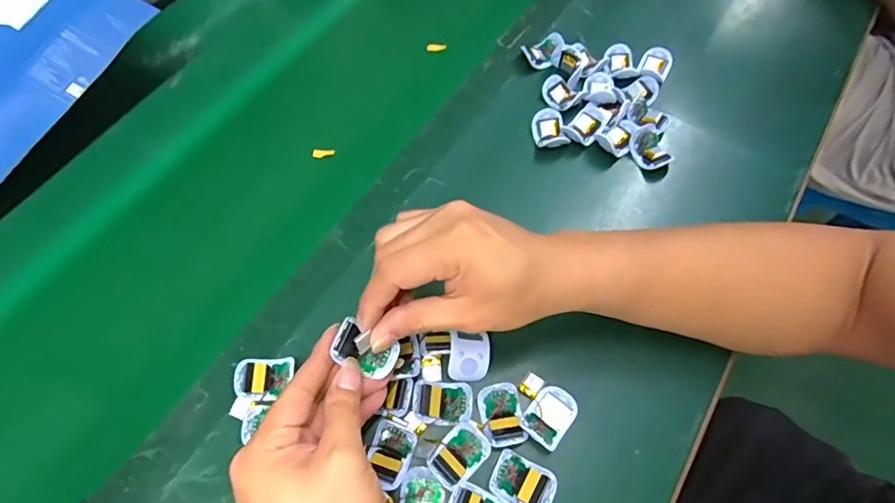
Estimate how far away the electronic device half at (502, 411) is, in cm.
35.0
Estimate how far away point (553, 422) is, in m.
0.341
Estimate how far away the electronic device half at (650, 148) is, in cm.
45.8
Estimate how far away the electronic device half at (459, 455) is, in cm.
33.7
